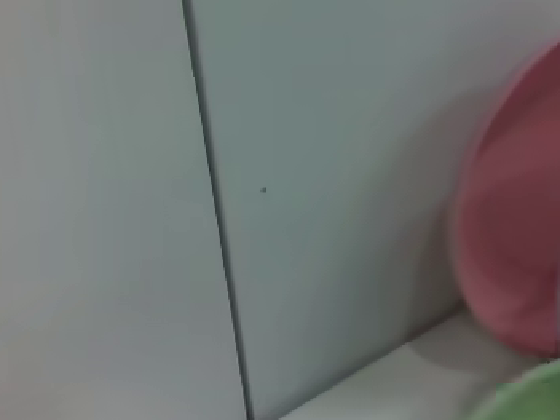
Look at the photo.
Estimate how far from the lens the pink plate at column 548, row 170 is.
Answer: From the lens, the pink plate at column 548, row 170 is about 541 millimeters away.
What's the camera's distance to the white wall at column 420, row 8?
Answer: Measured from the camera, the white wall at column 420, row 8 is 492 millimeters away.
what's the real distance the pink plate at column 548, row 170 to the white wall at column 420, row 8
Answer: The direct distance between the pink plate at column 548, row 170 and the white wall at column 420, row 8 works out to 122 millimeters.
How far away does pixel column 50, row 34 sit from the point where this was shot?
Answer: The camera sees pixel column 50, row 34 at a depth of 374 millimeters.
